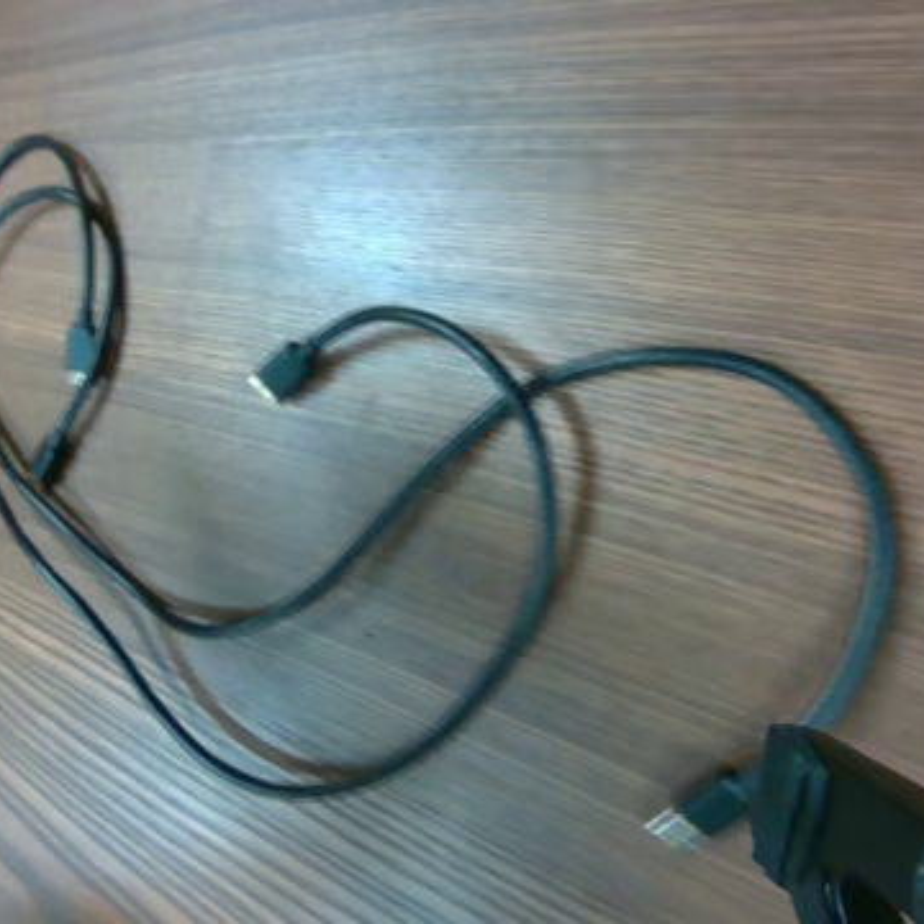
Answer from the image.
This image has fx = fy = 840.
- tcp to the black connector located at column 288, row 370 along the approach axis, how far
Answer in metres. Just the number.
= 0.225
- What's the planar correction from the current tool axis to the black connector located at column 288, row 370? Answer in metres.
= 0.033 left, then 0.028 down
